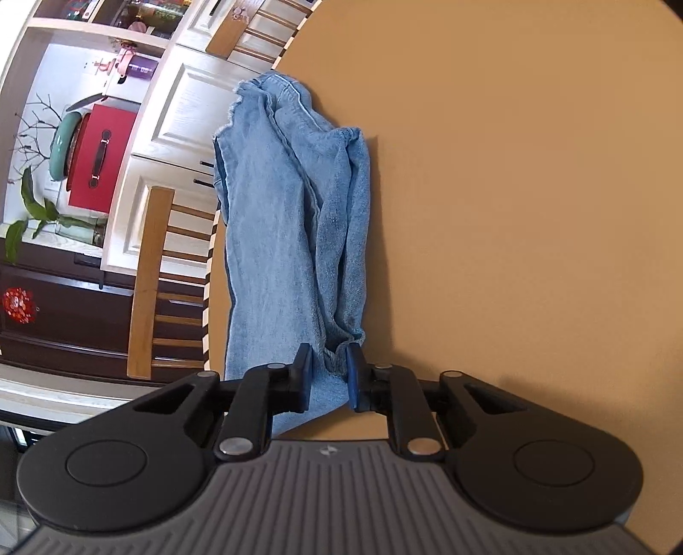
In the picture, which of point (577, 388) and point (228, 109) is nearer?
point (577, 388)

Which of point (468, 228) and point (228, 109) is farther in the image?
point (228, 109)

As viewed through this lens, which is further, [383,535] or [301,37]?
[301,37]

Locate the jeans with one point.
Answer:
[290, 239]

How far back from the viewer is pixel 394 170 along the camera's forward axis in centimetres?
21.0

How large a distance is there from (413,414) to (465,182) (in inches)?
5.59

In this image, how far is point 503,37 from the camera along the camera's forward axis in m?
0.136

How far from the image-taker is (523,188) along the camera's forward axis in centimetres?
13.6

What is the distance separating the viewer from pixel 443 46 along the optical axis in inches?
7.08

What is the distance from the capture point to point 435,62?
187mm

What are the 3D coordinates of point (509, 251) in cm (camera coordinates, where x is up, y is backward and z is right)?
(1.6, -14.1, 8.6)

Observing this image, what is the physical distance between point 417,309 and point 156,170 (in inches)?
43.31

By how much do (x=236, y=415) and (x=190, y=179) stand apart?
115.3 cm

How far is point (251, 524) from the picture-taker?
38 millimetres

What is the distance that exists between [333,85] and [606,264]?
0.310m

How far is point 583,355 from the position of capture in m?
0.103

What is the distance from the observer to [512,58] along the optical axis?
13.4cm

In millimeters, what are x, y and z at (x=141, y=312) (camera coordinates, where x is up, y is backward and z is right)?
(-70, -655, -465)
